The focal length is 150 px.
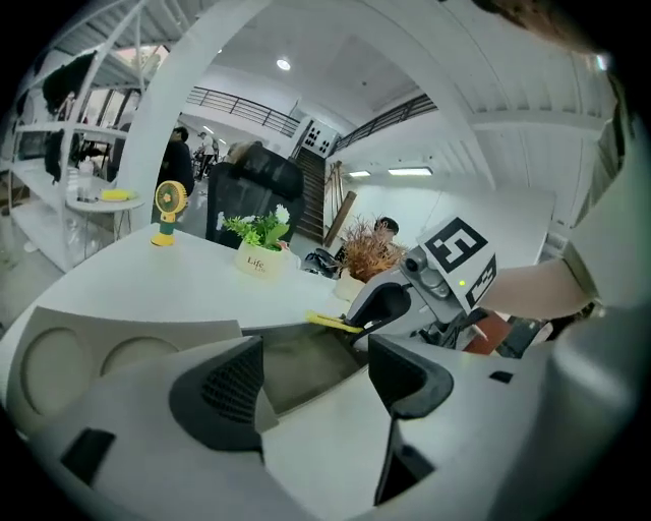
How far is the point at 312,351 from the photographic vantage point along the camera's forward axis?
0.234 m

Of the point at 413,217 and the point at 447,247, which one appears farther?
the point at 413,217

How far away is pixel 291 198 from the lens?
0.772m

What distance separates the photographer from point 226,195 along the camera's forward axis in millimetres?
585

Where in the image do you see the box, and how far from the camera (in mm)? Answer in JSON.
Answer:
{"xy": [296, 361], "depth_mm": 203}

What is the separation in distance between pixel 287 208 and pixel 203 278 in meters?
0.601

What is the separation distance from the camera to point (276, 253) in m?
0.363

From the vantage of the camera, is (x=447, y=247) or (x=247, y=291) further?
(x=247, y=291)

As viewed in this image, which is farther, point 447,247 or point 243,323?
point 243,323

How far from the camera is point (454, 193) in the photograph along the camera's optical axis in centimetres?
217.0

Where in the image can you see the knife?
(335, 322)

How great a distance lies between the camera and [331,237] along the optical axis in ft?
10.366

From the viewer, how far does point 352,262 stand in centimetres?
44.0

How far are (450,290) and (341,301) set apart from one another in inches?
13.77

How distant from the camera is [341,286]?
46.4 centimetres

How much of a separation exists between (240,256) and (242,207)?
406 mm

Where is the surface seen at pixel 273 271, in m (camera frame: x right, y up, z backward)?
(-0.126, -0.026, -0.379)

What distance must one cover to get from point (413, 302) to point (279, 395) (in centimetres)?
19.2

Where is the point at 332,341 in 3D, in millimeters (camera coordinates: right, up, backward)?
(17, -155, -276)
